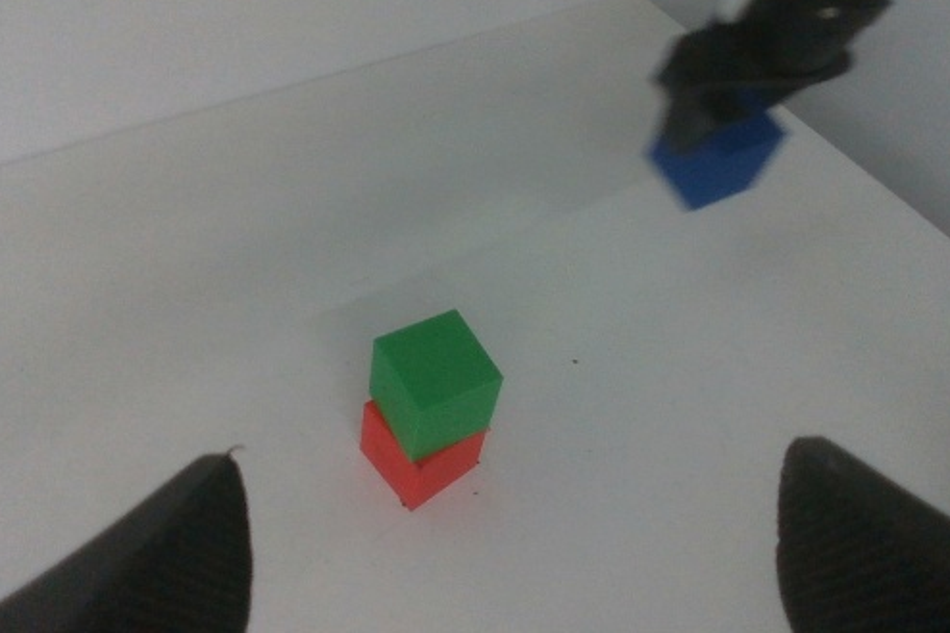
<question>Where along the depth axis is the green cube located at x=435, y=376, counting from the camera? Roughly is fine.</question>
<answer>44 cm</answer>
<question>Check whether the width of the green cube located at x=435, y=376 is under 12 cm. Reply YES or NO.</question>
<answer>YES</answer>
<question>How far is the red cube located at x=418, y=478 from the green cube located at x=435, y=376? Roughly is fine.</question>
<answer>7 cm</answer>
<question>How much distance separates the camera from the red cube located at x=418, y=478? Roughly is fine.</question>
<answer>48 cm</answer>
